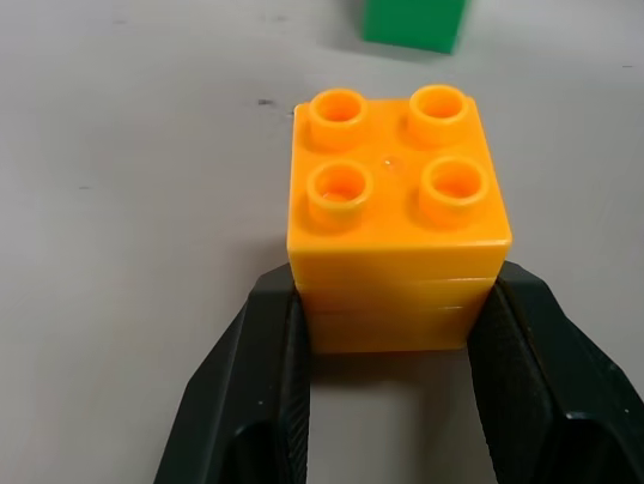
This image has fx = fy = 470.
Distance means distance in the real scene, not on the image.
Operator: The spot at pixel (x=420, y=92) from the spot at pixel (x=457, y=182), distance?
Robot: 1.9 centimeters
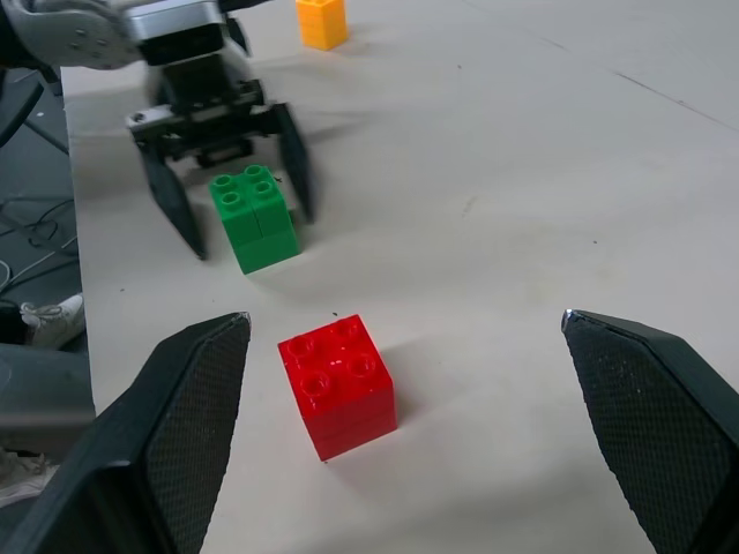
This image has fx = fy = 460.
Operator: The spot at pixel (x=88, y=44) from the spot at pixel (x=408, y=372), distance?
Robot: 26.6 centimeters
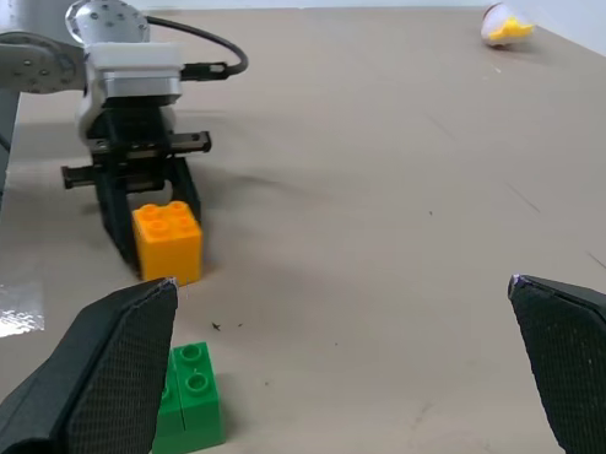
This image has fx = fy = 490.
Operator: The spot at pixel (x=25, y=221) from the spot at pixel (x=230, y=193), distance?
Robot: 13.9 centimeters
